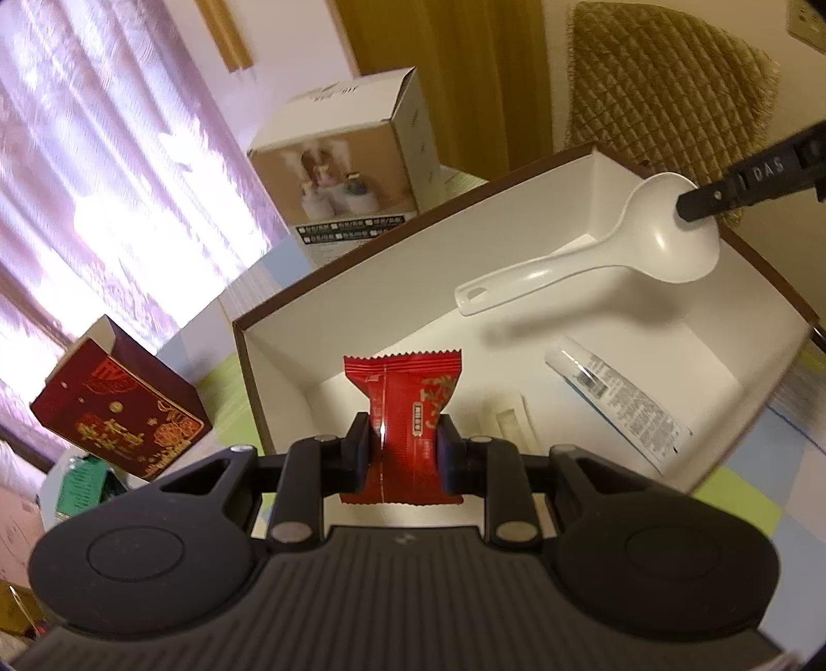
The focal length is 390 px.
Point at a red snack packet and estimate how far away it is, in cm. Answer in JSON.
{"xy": [406, 397], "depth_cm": 14.3}
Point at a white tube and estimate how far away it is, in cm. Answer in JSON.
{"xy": [619, 397], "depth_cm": 25.7}
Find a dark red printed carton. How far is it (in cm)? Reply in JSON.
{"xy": [124, 413], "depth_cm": 26.6}
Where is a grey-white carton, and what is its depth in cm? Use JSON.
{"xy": [351, 160], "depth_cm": 28.2}
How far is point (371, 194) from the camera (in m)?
0.309
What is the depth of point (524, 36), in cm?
59.5
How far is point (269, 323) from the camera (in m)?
0.274
